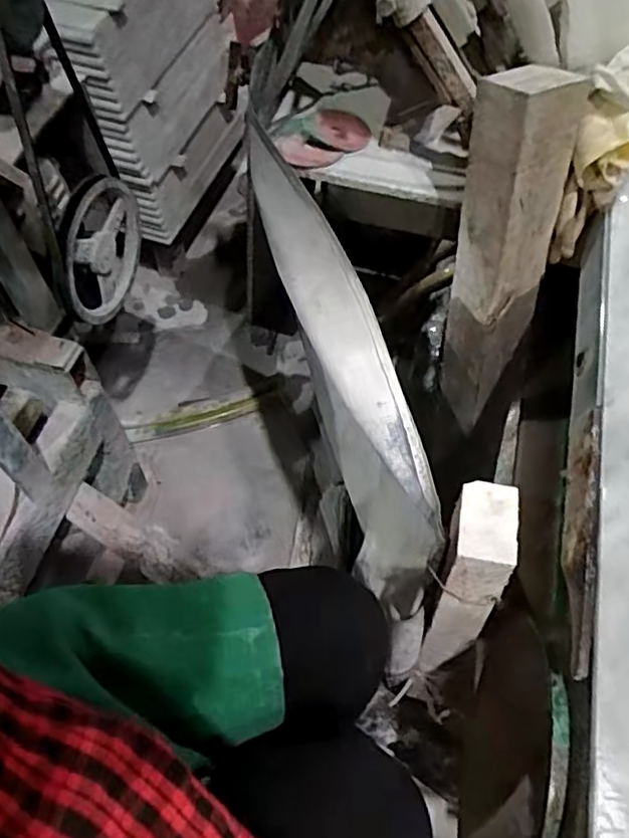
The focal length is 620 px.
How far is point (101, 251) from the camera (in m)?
0.833
